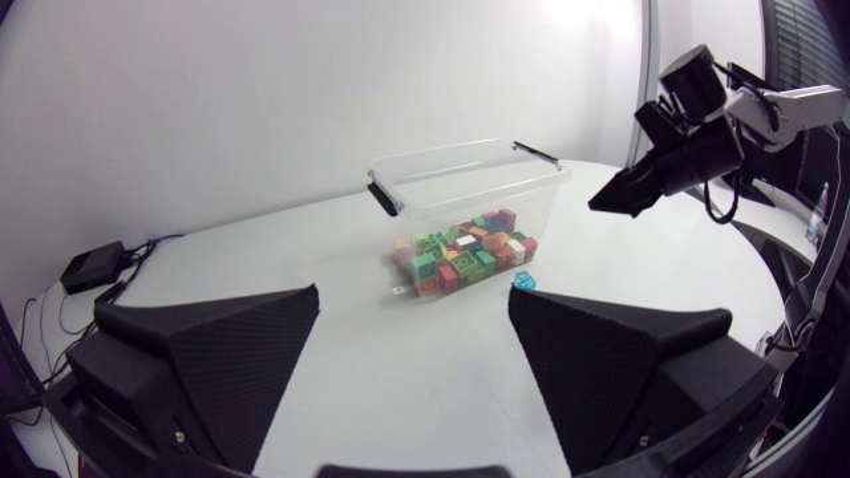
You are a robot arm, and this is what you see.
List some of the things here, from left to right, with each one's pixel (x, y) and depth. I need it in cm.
1. green block: [421, 267], 40.6 cm
2. red block: [428, 286], 43.1 cm
3. red block: [448, 278], 43.4 cm
4. clear plastic box: [462, 215], 37.3 cm
5. green block: [466, 267], 43.6 cm
6. green block: [486, 259], 44.8 cm
7. red block: [505, 256], 46.8 cm
8. red block: [530, 244], 48.5 cm

